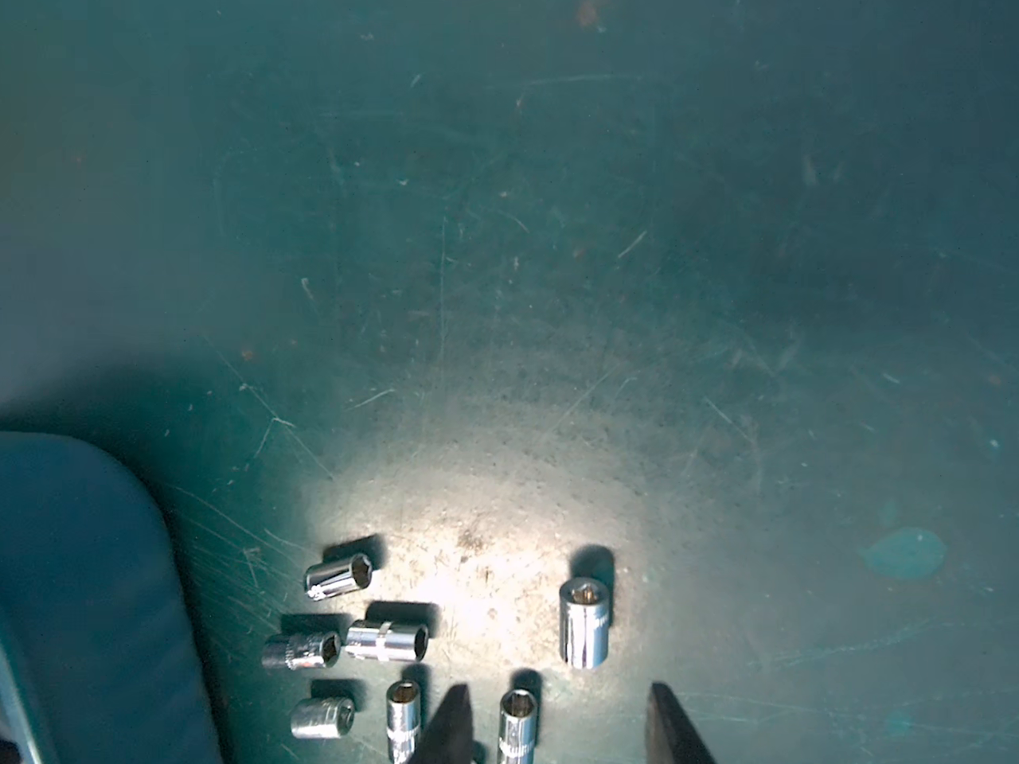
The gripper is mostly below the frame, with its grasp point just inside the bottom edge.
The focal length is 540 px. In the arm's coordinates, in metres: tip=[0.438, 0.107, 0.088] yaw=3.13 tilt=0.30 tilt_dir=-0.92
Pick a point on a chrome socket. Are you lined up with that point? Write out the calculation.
Chrome socket: at (585, 597)
Going straight down, the gripper lands at: (592, 543)
Gap right in the image ≈ -0.002 m
Gap up in the image ≈ -0.014 m
Image right, in the arm's axes = (cos(yaw), sin(yaw)) = (cos(3.13), sin(3.13)) = (-1.000, 0.012)
Image up, in the arm's axes = (-sin(yaw), cos(yaw)) = (-0.012, -1.000)
Move = gap right × image right + gap up × image up = -0.002 × (-1.000, 0.012) + (-0.014) × (-0.012, -1.000) = (0.002, 0.014) m
Target = tip + move = (0.438, 0.107) + (0.002, 0.014) = (0.440, 0.121) m
Length of the move = √(0.002² + 0.014²) = 0.014 m
Lined up (within 0.02 m)? 0.014 < 0.02, so yes
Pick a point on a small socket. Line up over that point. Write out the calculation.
Small socket: at (336, 577)
Going straight down, the gripper lands at: (592, 543)
Gap right in the image ≈ -0.086 m
Gap up in the image ≈ -0.015 m
Image right, in the arm's axes = (cos(yaw), sin(yaw)) = (cos(3.13), sin(3.13)) = (-1.000, 0.012)
Image up, in the arm's axes = (-sin(yaw), cos(yaw)) = (-0.012, -1.000)
Move = gap right × image right + gap up × image up = -0.086 × (-1.000, 0.012) + (-0.015) × (-0.012, -1.000) = (0.086, 0.014) m
Target = tip + move = (0.438, 0.107) + (0.086, 0.014) = (0.524, 0.121) m
Length of the move = √(0.086² + 0.014²) = 0.087 m
Lined up before moving (within 0.02 m)? 0.087 ≥ 0.02, so no
